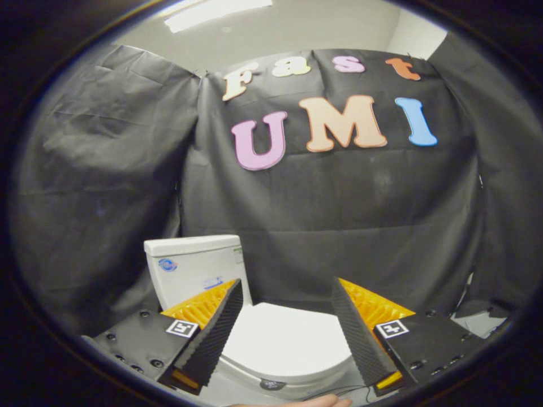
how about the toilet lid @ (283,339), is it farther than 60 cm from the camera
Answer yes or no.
No.
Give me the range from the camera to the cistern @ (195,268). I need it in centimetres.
48.3 cm.
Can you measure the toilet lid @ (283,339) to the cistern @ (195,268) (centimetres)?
34.1 cm.
